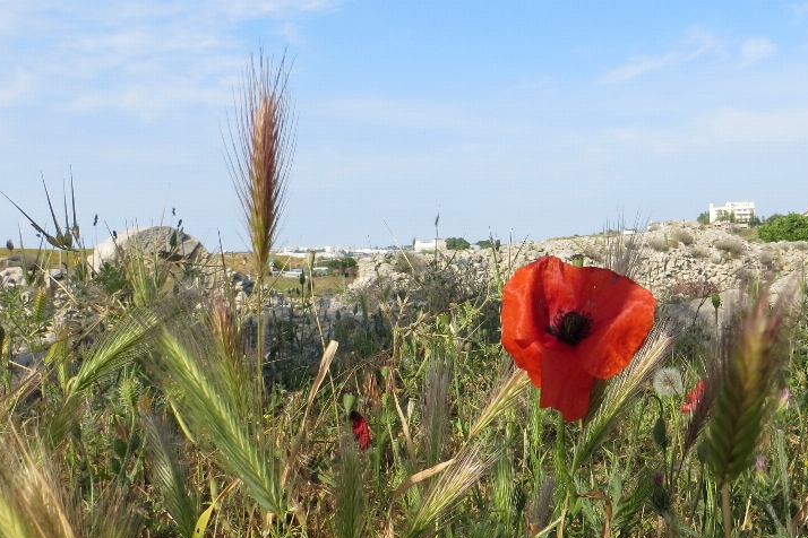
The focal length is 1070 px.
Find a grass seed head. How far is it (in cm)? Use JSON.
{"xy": [744, 385], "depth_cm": 39.4}
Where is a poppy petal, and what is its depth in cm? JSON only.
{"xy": [525, 319], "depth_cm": 51.3}
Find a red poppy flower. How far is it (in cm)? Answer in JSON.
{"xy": [573, 328], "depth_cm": 52.2}
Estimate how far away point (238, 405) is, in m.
0.478
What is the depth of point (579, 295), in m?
0.533
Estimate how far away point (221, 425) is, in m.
0.474
